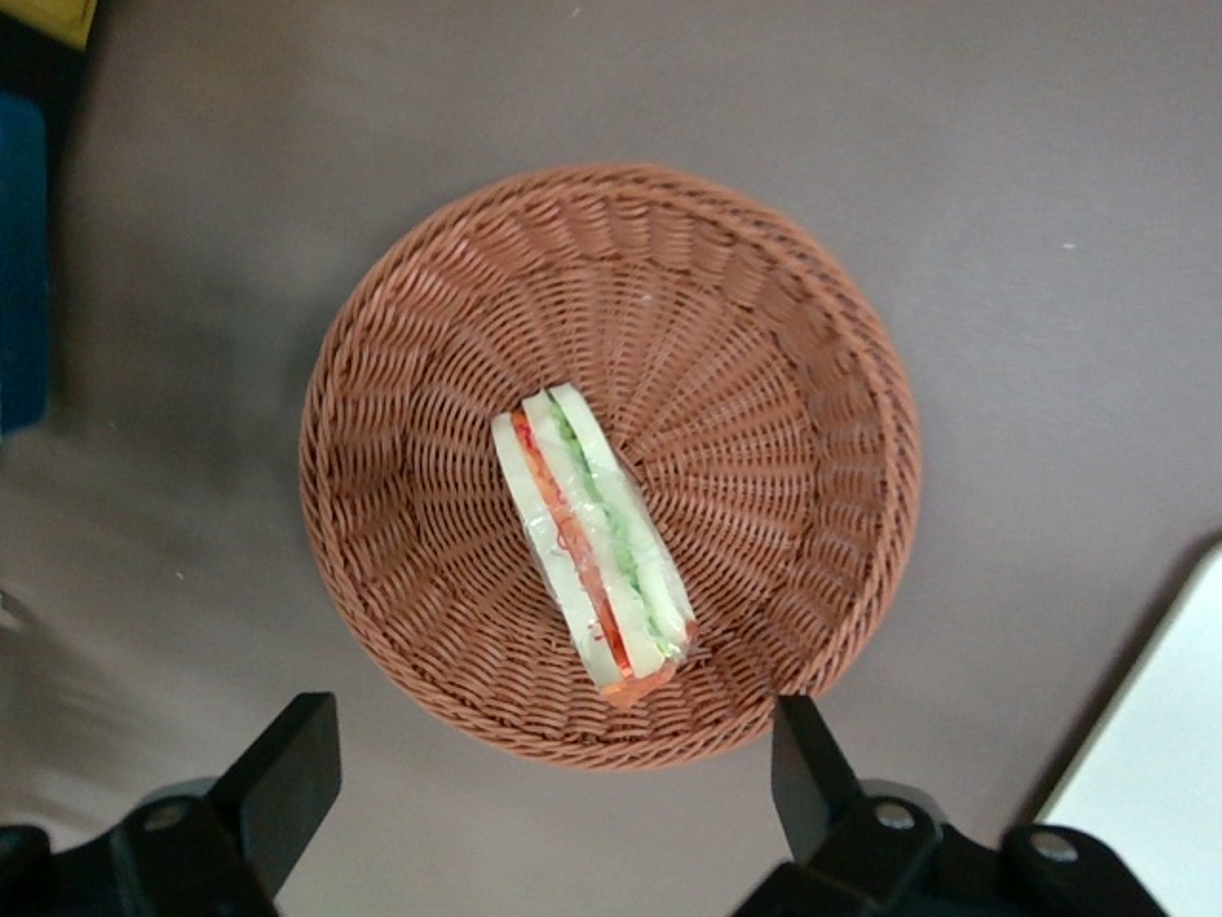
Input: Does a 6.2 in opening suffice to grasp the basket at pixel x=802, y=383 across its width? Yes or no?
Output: No.
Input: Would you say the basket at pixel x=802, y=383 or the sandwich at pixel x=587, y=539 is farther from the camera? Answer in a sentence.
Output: Given the basket at pixel x=802, y=383 and the sandwich at pixel x=587, y=539, the farther one from the lens is the basket.
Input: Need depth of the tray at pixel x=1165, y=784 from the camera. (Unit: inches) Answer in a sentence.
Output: The tray at pixel x=1165, y=784 sits 16.3 in from the camera.
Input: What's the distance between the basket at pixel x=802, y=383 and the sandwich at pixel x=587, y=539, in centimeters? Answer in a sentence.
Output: The 3D distance between the basket at pixel x=802, y=383 and the sandwich at pixel x=587, y=539 comes to 14.1 cm.
